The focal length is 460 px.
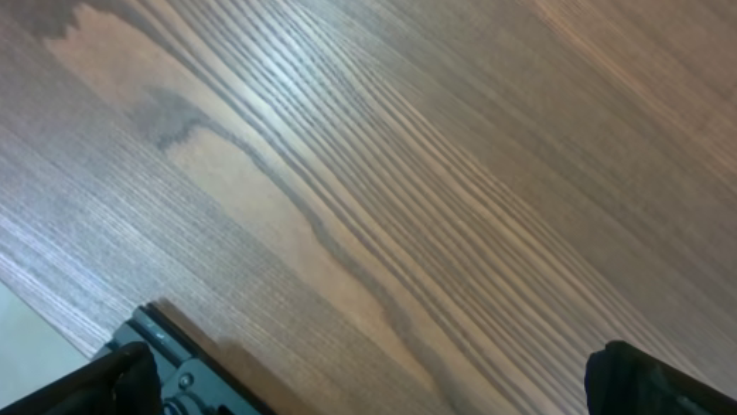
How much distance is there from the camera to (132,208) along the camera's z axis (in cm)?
34.0

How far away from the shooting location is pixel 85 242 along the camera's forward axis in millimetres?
337

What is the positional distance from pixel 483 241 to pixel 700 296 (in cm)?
17.3

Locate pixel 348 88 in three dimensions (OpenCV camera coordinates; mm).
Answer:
(-15, -90, 349)

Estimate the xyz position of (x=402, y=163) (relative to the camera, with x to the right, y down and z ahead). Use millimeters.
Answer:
(26, -33, 345)

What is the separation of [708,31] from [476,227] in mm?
248

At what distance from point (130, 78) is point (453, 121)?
9.65 inches

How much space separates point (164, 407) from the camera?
0.30m

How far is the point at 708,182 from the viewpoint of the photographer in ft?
1.14

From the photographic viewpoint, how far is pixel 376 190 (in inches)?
13.50

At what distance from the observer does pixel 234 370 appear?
33.2 cm

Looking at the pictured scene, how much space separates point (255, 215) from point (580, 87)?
268 millimetres

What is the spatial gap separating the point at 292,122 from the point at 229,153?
52 mm

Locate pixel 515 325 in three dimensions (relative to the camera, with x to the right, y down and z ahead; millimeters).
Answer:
(109, 87, 336)

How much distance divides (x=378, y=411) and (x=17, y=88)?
0.36 m

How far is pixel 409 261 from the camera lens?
1.113 ft

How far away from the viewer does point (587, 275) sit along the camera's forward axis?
0.34m

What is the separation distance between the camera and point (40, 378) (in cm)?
33.3

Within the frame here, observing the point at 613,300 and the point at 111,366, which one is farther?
the point at 613,300

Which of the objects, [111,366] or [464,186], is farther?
[464,186]
